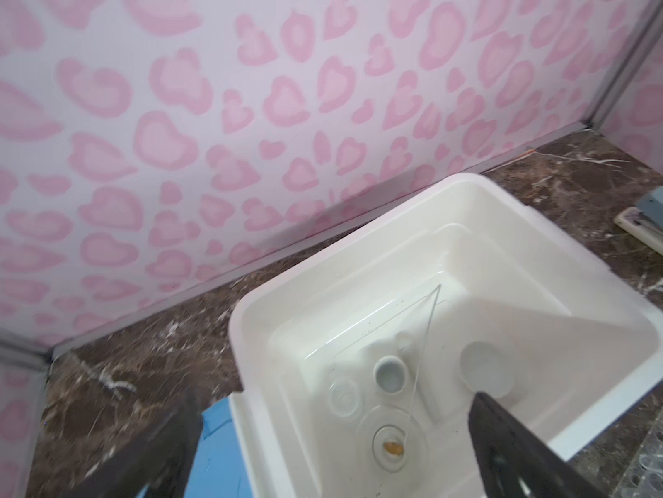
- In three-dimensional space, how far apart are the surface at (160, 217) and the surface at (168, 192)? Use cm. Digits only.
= 4.6
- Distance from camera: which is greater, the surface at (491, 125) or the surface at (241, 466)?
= surface at (491, 125)
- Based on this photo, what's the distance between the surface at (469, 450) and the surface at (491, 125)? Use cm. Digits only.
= 50.3
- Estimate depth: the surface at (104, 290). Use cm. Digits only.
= 47.2
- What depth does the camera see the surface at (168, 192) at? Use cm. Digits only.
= 39.3
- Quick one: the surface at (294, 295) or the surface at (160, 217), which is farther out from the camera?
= surface at (160, 217)
